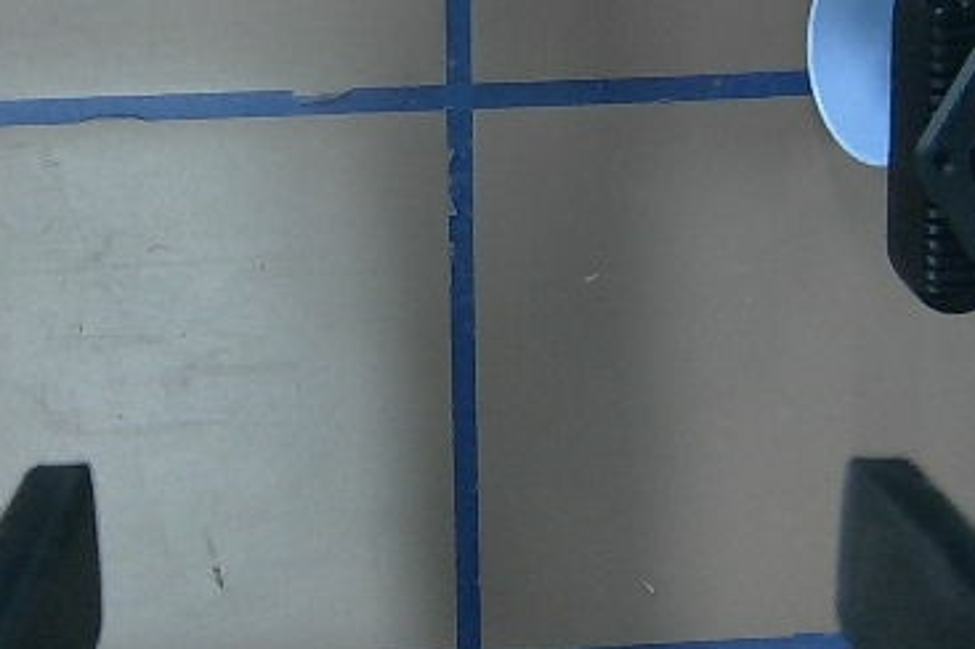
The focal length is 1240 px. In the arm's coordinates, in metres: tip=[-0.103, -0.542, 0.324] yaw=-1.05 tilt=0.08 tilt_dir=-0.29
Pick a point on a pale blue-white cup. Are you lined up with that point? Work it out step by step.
Pale blue-white cup: at (848, 33)
Going straight down, the gripper lands at: (380, 159)
Error right in the image ≈ 0.172 m
Error up in the image ≈ 0.047 m
Image right, in the arm's axes = (cos(yaw), sin(yaw)) = (cos(-1.05), sin(-1.05)) = (0.498, -0.867)
Image up, in the arm's axes = (-sin(yaw), cos(yaw)) = (0.867, 0.498)
Move = error right × image right + error up × image up = 0.172 × (0.498, -0.867) + 0.047 × (0.867, 0.498) = (0.126, -0.126) m
New position = tip + move = (-0.103, -0.542) + (0.126, -0.126) = (0.023, -0.668) m
Length of the move = √(0.126² + (-0.126)²) = 0.178 m
Lined up (within 0.02 m)? 0.178 ≥ 0.02, so no
